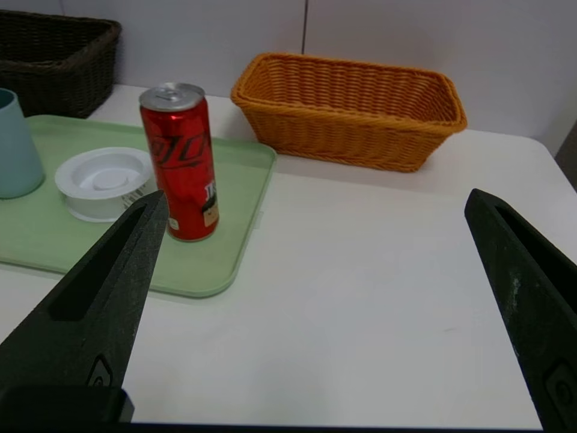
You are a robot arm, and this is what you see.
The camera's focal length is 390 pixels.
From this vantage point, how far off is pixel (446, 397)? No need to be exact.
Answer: 30 centimetres.
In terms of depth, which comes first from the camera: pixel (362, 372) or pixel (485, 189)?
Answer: Pixel (362, 372).
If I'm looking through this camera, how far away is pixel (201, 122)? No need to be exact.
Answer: 33 centimetres.
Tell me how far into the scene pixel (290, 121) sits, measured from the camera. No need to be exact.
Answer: 49 centimetres.
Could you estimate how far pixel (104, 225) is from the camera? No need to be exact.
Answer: 42 centimetres.
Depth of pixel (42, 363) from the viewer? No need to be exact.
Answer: 6 centimetres.
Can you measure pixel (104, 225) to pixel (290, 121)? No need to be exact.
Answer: 25 centimetres.
